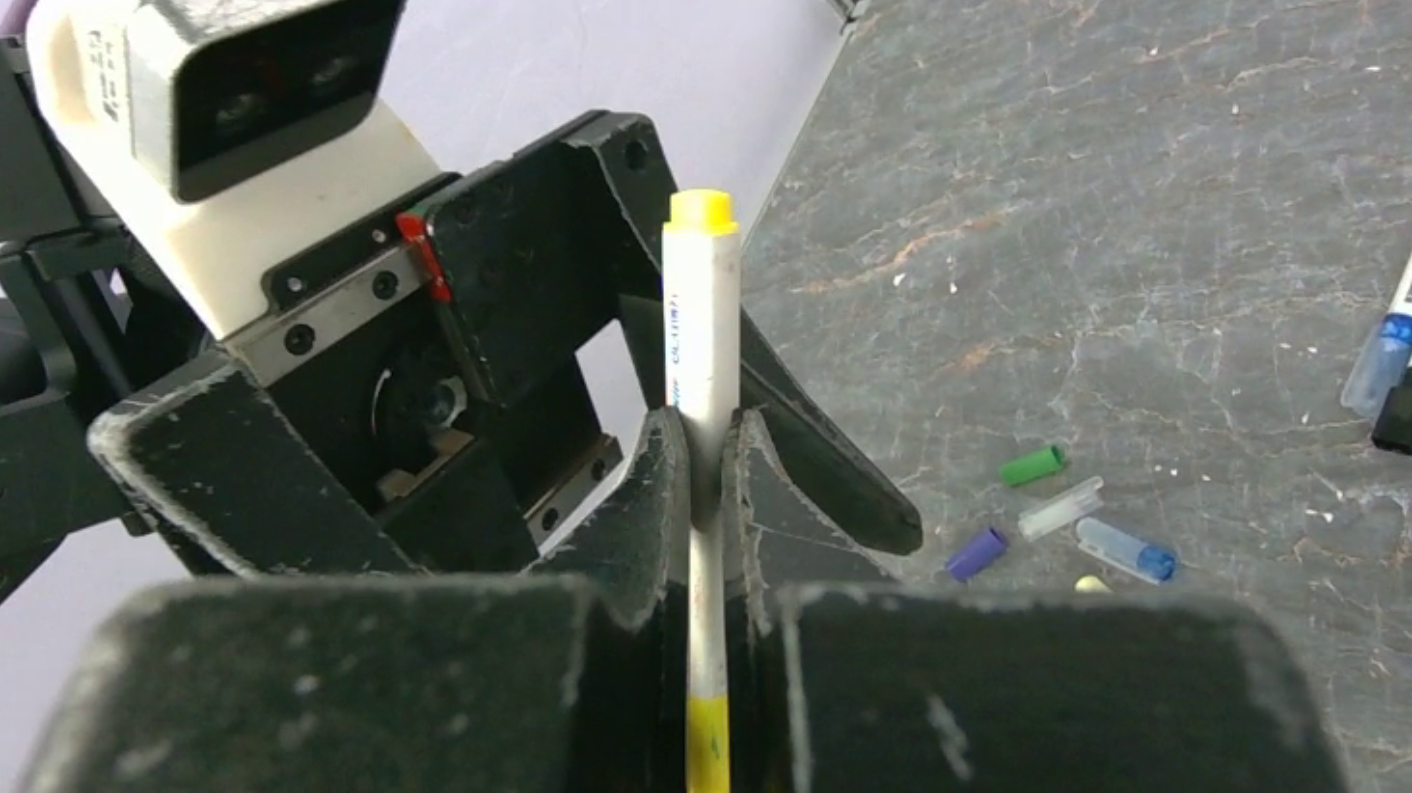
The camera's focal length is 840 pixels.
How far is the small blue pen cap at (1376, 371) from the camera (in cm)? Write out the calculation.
Actual size: about 4.3 cm
Endpoints: (1356, 414), (1404, 317)
Size in pixels = sqrt((1404 - 1356)^2 + (414 - 317)^2) = 108 px
Depth = focal length * actual size / size in pixels = 840 * 4.3 / 108 = 33.4 cm
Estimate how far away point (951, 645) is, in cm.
3.3
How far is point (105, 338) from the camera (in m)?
0.206
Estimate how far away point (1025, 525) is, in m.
0.403
